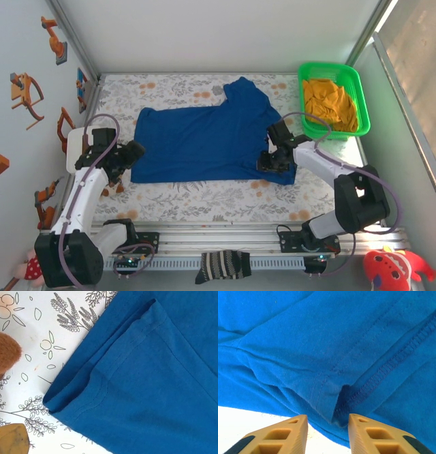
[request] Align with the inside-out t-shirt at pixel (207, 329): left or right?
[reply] right
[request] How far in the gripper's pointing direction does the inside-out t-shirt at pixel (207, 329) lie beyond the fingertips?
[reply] 13.1cm
